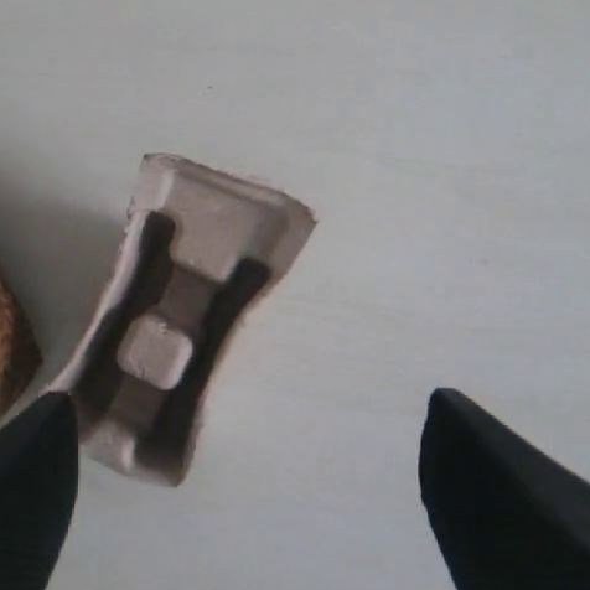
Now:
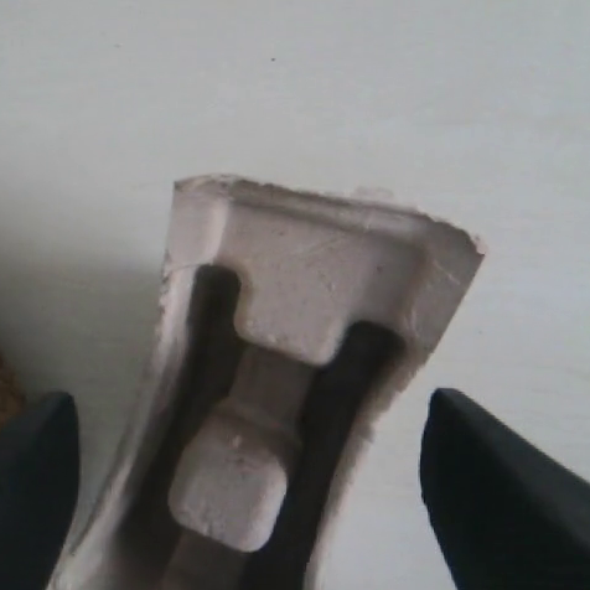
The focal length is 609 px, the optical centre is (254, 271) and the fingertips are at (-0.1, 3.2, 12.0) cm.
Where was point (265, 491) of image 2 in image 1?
[179, 352]
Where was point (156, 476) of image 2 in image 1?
[108, 347]
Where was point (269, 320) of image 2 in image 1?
[191, 250]
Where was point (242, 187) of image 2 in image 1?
[184, 164]
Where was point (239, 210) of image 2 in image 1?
[180, 178]
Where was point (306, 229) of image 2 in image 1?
[219, 196]
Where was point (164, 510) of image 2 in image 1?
[113, 364]
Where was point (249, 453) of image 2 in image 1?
[171, 329]
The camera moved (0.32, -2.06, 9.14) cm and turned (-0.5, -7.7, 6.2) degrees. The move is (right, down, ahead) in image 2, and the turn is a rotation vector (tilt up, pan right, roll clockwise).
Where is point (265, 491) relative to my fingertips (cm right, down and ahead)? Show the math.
Match in image 1: (179, 352)
Lens distortion: small
Without the rotation = (179, 352) rotated by (0.5, 7.7, -6.2) degrees = (270, 349)
Shift in y = 349 - 491 = -142 px
Pixels from centre = 349 - 271 = 78 px
Depth = (focal length × move down - pixels from centre × move ahead) / shift = (609 × (-2.06) - 78 × 9.14) / (-142) = (-1254.54 - 712.92) / (-142) = -1967.46 / (-142) = 13.9 cm
Right of the camera = (x - centre x) × depth / focal length = (265 - 254) × 13.9 / 609 = 0.3 cm
Down from the camera = (y - centre y) × depth / focal length = (491 - 271) × 13.9 / 609 = 5.0 cm
From the fingertips = (right, down, depth) - fingertips = (0.3, 5.0, 13.9) - (-0.1, 3.2, 12.0) = (0.4, 1.8, 1.9) cm
Is that point where the fingertips would close? no
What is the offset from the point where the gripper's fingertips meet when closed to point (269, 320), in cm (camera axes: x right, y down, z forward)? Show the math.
Match in image 1: (191, 250)
Lens distortion: small
Without the rotation = (191, 250) rotated by (0.5, 7.7, -6.2) degrees = (271, 247)
Shift in y = 247 - 320 = -73 px
Pixels from centre = 247 - 271 = -24 px
Depth = (focal length × move down - pixels from centre × move ahead) / shift = (609 × (-2.06) - (-24) × 9.14) / (-73) = (-1254.54 - (-219.36)) / (-73) = -1035.18 / (-73) = 14.2 cm
Right of the camera = (x - centre x) × depth / focal length = (269 - 254) × 14.2 / 609 = 0.3 cm
Down from the camera = (y - centre y) × depth / focal length = (320 - 271) × 14.2 / 609 = 1.1 cm
From the fingertips = (right, down, depth) - fingertips = (0.3, 1.1, 14.2) - (-0.1, 3.2, 12.0) = (0.4, -2.1, 2.2) cm
Is that point where the fingertips would close? no
